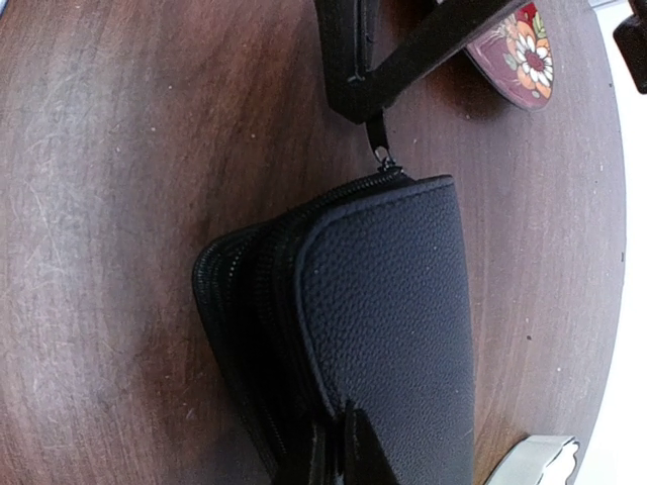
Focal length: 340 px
Q1. Is it the case that the red flowered plate located at (518, 56) is closer to the camera than point (312, 335)? Yes or no?
A1. no

Q2. Would you say point (544, 282) or point (598, 75) is farther from the camera?
A2. point (598, 75)

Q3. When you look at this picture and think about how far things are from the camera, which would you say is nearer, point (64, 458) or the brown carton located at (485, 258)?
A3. brown carton not visible

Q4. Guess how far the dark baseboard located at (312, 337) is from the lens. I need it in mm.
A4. not in the image

Q5. Which is further into the scene, point (618, 172) or point (99, 386)?
A5. point (618, 172)

